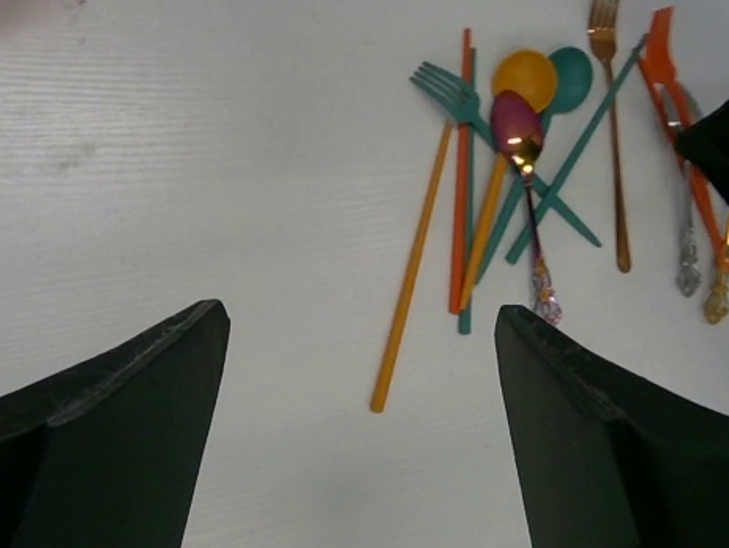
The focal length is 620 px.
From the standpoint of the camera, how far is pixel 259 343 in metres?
0.361

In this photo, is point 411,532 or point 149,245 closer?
point 149,245

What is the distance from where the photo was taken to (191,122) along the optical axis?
1.146ft

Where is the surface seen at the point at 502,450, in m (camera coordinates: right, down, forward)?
(0.091, 0.116, 0.408)

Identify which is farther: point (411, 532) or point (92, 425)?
point (411, 532)

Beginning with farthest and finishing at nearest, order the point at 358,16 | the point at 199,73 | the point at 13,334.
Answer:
the point at 358,16, the point at 199,73, the point at 13,334

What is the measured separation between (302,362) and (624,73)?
303 millimetres

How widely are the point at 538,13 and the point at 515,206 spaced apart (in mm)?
139

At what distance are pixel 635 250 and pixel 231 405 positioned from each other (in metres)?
0.298

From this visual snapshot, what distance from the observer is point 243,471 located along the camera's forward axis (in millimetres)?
359

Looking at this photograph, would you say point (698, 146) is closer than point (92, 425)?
No

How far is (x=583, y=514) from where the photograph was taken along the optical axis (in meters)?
0.087

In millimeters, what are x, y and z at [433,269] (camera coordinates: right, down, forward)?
(44, -3, 393)

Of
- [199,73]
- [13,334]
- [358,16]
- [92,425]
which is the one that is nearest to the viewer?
[92,425]

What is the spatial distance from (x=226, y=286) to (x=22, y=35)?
171mm

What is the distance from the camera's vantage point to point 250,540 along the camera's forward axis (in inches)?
14.19

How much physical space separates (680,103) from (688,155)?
0.283 feet

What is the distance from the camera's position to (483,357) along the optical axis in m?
0.403

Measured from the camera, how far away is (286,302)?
0.366 meters

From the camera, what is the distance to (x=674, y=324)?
17.71 inches

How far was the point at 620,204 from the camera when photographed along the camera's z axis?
17.07 inches

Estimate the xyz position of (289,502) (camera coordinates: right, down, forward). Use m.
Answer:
(-0.043, 0.133, 0.367)

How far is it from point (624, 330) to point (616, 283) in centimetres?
3.4
